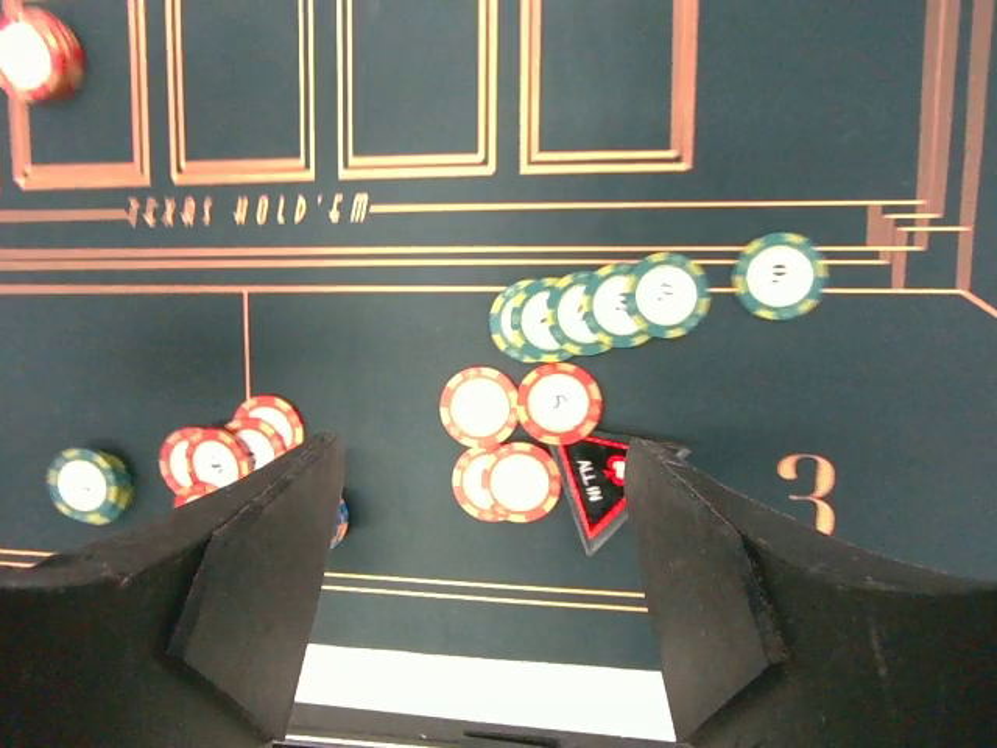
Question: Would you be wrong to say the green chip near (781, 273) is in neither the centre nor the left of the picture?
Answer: no

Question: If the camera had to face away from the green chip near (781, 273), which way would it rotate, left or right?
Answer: left

